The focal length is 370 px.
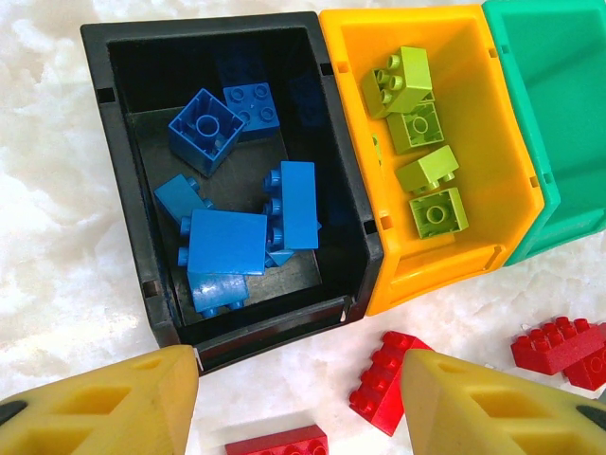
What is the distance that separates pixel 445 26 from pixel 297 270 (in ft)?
0.616

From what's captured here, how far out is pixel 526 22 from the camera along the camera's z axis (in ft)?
0.857

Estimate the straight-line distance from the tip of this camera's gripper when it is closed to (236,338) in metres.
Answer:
0.115

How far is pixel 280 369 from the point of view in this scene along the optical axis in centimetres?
25.4

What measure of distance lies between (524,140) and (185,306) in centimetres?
24.3

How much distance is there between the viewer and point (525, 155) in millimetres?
237

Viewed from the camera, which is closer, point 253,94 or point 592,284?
point 253,94

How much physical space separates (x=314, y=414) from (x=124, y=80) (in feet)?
0.792

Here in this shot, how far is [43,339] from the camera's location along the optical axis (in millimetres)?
215

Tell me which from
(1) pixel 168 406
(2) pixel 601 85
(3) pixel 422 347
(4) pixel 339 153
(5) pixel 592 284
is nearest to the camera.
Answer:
(1) pixel 168 406

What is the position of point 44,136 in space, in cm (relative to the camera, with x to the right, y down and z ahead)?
(-15.6, -5.8, 22.8)

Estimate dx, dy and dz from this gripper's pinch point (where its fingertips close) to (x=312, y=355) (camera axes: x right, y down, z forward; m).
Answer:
(0.011, 0.054, 0.168)

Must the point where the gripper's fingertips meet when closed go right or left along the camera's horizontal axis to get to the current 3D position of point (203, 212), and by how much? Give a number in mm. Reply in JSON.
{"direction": "left", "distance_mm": 47}

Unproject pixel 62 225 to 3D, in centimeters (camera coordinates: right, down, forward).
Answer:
(-14.3, -0.3, 22.5)

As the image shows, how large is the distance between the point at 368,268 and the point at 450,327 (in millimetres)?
139

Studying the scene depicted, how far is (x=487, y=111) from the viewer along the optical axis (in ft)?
0.814

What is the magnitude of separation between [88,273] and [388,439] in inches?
9.31

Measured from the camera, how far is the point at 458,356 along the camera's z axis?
297 mm

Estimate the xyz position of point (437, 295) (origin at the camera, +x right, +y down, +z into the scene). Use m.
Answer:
(0.113, 0.052, 0.298)

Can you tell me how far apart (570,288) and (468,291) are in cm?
11.6

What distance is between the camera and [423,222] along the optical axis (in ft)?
0.927

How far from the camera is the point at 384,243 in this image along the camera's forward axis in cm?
19.9

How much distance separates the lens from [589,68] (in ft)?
0.961

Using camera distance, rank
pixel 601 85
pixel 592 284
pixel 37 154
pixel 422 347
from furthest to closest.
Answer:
1. pixel 592 284
2. pixel 601 85
3. pixel 422 347
4. pixel 37 154

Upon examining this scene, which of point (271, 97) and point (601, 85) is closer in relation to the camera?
point (271, 97)

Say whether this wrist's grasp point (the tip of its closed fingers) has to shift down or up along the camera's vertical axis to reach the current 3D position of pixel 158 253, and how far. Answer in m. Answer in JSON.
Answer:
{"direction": "up", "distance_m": 0.023}

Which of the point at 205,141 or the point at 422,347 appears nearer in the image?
the point at 205,141
